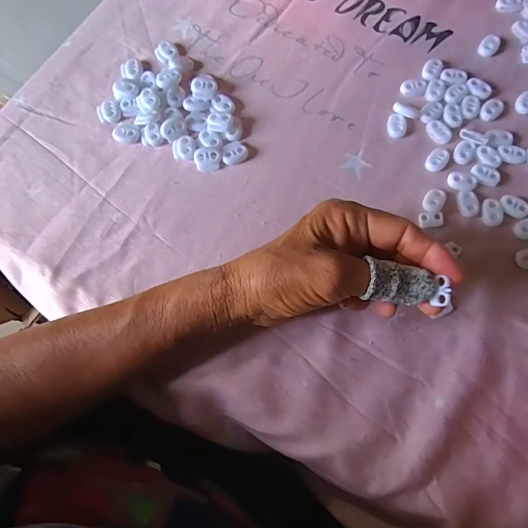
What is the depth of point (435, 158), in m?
0.329
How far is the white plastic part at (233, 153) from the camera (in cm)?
33.9
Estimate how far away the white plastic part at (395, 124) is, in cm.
34.4
